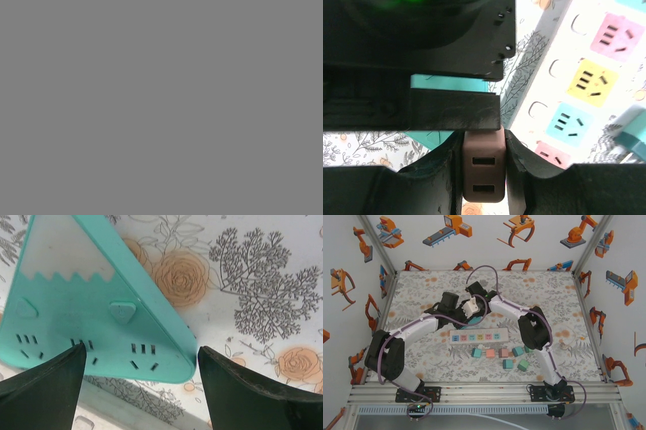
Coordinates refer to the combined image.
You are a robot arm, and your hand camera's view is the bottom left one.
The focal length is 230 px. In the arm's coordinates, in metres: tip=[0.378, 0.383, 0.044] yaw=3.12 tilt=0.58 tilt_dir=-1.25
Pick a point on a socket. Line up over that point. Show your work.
Socket: at (74, 299)
Where the gripper would land: (141, 349)
Offset right in the picture ≈ -0.037 m
Offset up in the picture ≈ 0.036 m
Picture right, in the arm's axes = (cos(yaw), sin(yaw)) = (cos(3.12), sin(3.12)) = (-1.000, 0.022)
Picture up, in the arm's axes = (-sin(yaw), cos(yaw)) = (-0.022, -1.000)
Move = offset right · picture right + offset up · picture up = -0.037 · (-1.000, 0.022) + 0.036 · (-0.022, -1.000) = (0.036, -0.037) m
Goal = tip + move = (0.378, 0.383) + (0.036, -0.037) = (0.414, 0.346) m
Length of the move = √(0.036² + (-0.037)²) = 0.052 m
Lined up before the move (within 0.02 m)? 0.052 ≥ 0.02, so no
